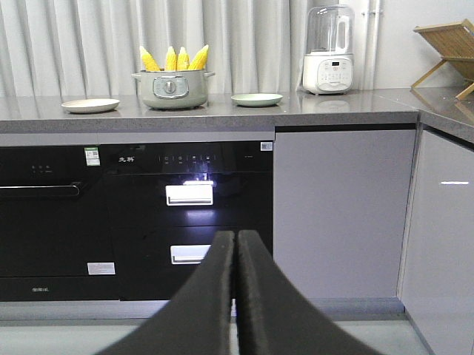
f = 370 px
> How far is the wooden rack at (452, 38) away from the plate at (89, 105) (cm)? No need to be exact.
About 139 cm.
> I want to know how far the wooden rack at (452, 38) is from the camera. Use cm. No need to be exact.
About 142 cm.
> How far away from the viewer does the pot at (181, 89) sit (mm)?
About 1256 mm.
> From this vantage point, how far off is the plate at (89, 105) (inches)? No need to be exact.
About 53 in.
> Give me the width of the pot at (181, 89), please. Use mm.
About 124 mm.
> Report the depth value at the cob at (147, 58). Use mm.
About 1342 mm.
